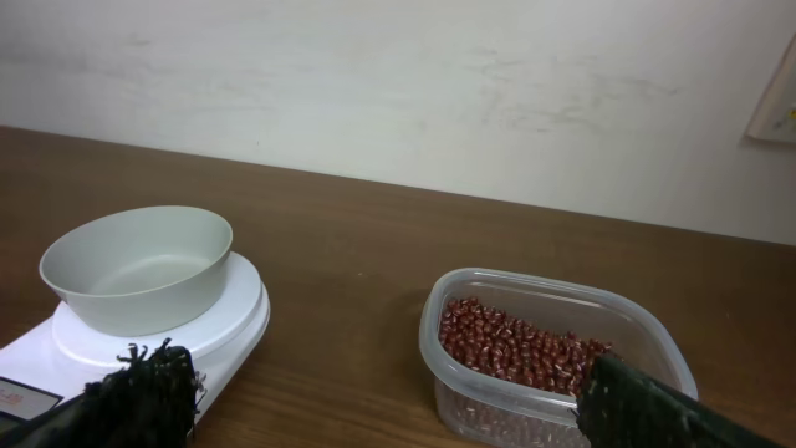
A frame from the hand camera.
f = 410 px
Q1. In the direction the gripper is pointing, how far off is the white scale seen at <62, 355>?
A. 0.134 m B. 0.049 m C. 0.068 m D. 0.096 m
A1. A.

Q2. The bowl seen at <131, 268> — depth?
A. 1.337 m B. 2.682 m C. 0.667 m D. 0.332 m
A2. D.

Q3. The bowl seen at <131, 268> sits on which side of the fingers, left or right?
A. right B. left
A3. B.

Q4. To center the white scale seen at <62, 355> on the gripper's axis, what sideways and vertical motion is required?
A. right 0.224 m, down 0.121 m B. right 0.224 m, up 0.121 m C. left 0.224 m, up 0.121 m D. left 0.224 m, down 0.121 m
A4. D.

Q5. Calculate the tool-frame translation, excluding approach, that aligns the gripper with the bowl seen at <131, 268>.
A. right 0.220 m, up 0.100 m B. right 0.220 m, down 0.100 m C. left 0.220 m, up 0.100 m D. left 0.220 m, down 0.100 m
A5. D.

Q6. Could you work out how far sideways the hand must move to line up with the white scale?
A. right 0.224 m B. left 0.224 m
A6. B.

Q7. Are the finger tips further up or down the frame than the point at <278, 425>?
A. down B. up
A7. B.

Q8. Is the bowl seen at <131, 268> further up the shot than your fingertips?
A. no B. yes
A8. B.

